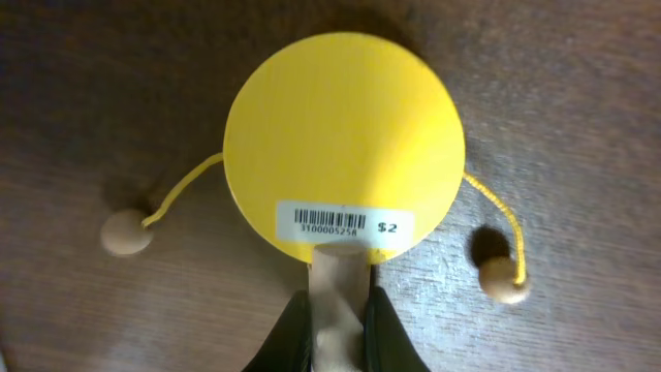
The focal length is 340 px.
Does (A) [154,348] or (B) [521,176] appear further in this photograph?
(A) [154,348]

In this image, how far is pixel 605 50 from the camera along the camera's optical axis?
2.67 inches

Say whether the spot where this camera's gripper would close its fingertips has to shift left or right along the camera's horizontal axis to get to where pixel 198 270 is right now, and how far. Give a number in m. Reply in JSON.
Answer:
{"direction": "left", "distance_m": 0.038}

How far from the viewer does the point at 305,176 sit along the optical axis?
7.1 centimetres

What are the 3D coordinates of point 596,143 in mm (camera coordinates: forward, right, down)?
(76, 62, -10)

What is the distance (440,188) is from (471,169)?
0.016m

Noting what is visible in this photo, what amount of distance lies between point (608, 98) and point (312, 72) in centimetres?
6.4

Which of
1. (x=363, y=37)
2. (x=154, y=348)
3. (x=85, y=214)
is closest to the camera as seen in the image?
(x=363, y=37)

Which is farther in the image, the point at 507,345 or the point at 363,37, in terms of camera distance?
the point at 507,345

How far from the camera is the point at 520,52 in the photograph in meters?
0.069

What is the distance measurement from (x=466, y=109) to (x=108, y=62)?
0.080 metres

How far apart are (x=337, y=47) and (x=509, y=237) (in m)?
0.066

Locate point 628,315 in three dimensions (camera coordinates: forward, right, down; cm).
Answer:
(9.8, 8.8, 3.8)

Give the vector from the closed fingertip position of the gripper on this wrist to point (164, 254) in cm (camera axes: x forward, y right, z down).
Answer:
(0.2, -4.7, -1.4)

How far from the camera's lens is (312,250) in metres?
0.077

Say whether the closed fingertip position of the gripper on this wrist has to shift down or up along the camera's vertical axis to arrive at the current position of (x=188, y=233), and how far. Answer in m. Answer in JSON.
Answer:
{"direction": "up", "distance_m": 0.021}

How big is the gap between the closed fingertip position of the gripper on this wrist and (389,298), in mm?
19

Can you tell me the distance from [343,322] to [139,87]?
72 millimetres

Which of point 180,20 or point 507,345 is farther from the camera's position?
point 507,345

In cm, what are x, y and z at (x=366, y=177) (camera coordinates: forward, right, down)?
(7.0, 0.8, -0.2)

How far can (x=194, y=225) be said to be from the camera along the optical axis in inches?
3.63

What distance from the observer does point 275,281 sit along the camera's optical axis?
0.099m

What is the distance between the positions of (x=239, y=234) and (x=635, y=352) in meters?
0.127

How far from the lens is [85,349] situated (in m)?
0.118

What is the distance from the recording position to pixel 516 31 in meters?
0.067

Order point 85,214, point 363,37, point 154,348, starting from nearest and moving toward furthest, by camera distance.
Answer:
point 363,37 < point 85,214 < point 154,348

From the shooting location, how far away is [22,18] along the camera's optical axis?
71 mm
